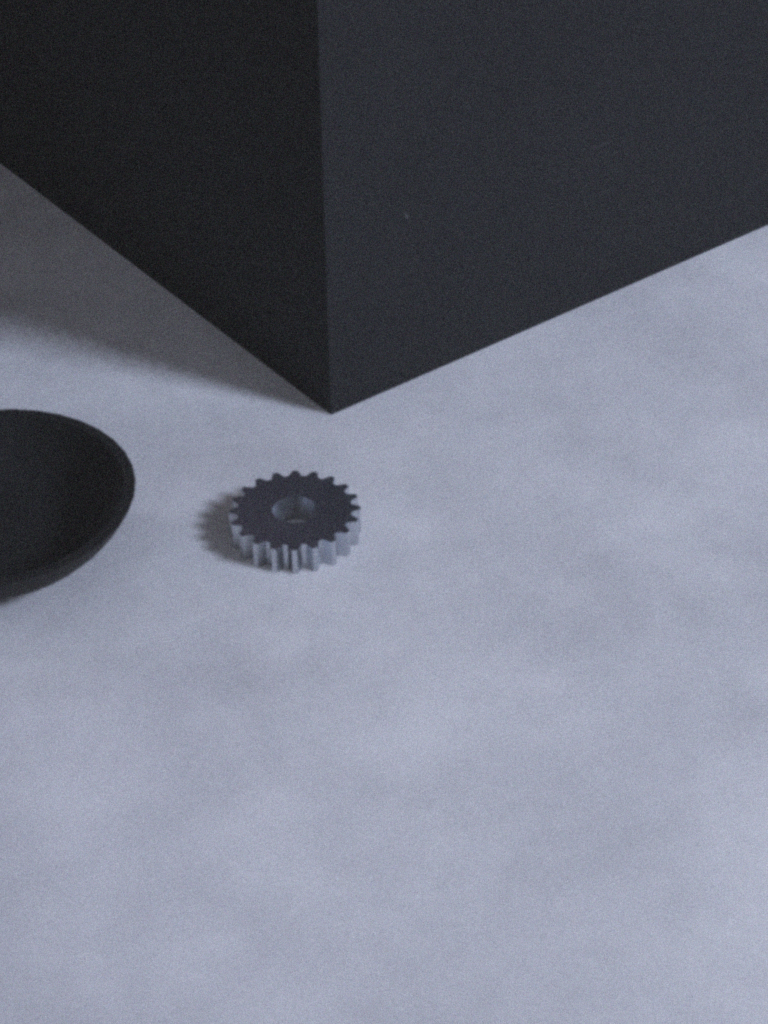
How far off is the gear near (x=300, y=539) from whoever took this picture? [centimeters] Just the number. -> 51.9
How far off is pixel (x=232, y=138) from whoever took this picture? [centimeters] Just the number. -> 56.3
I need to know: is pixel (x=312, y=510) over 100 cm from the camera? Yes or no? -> No
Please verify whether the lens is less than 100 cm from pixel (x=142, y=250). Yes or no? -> Yes
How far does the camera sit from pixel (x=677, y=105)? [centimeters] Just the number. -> 60.7
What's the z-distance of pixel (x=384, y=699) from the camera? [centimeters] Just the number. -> 48.1
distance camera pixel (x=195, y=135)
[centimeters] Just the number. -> 58.0
